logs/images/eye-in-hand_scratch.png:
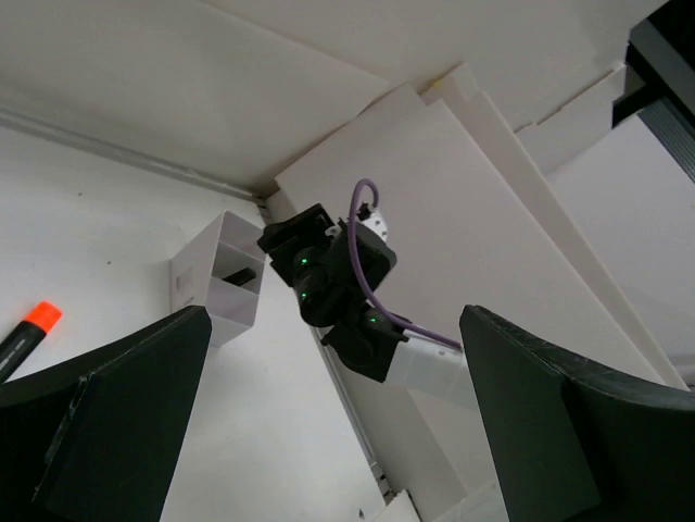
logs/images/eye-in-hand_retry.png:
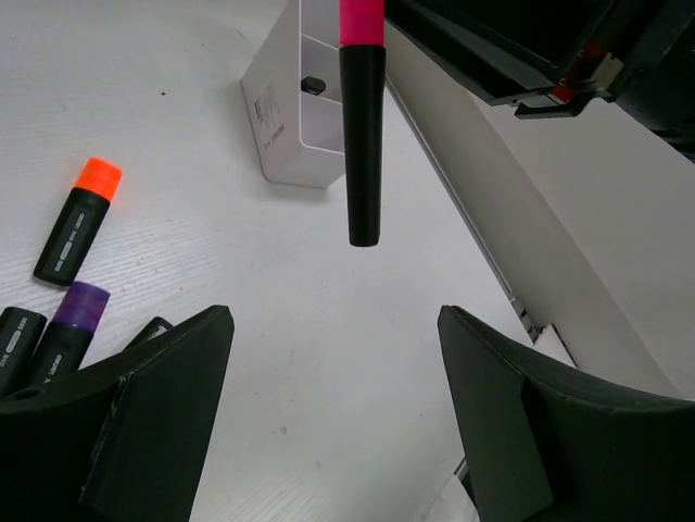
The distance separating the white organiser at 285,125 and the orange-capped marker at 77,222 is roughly 20.9 centimetres.
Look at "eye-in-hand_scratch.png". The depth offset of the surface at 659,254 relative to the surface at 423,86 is 87.9 centimetres.
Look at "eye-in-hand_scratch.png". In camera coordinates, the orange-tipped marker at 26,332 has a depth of 43.1 centimetres.
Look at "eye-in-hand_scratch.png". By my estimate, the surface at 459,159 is 87.4 centimetres from the camera.
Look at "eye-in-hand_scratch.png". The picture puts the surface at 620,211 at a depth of 192.3 centimetres.
